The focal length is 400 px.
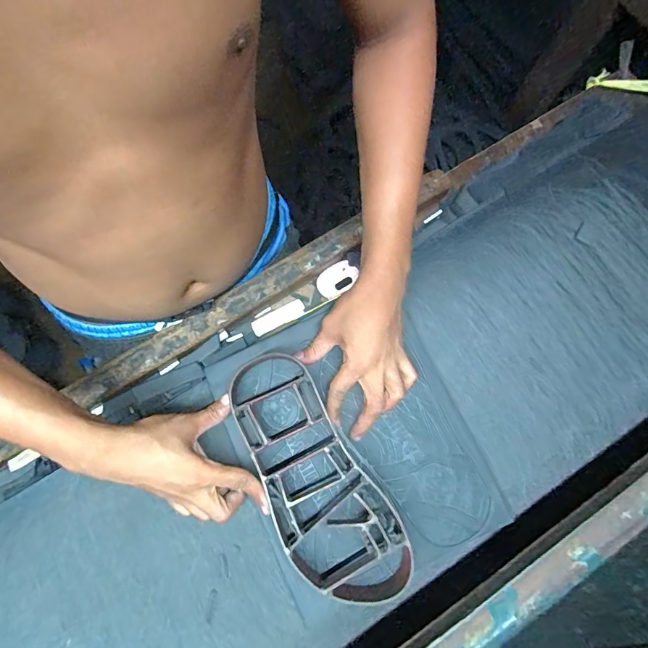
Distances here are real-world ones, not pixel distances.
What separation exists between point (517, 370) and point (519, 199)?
0.233m

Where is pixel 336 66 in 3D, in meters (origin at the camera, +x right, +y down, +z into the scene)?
(0.019, -0.385, 0.602)

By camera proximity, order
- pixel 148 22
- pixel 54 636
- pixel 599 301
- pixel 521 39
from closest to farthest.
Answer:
pixel 148 22 → pixel 54 636 → pixel 599 301 → pixel 521 39

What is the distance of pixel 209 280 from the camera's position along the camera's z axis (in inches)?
16.47

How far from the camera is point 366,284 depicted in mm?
414

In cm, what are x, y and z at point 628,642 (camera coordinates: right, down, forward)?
(19.8, 20.8, 26.2)

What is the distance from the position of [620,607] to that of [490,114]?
124.7 centimetres

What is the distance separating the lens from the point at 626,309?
1.590 feet

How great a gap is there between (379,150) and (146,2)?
0.812ft

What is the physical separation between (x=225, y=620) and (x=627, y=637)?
1.135ft

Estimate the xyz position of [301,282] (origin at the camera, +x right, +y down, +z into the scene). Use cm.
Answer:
(-3.1, -5.6, 54.1)

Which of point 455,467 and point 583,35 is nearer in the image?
point 455,467

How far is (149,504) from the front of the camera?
430mm

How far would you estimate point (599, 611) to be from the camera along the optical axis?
29.5cm

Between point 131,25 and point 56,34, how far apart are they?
0.033m

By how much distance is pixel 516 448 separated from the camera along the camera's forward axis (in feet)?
1.476

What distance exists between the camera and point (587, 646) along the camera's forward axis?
0.905ft

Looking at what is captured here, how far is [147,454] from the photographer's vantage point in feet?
1.196

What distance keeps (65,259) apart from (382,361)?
0.301m

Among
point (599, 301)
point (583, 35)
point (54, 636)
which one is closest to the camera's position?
point (54, 636)

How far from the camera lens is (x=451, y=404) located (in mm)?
457

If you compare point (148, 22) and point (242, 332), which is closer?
point (148, 22)
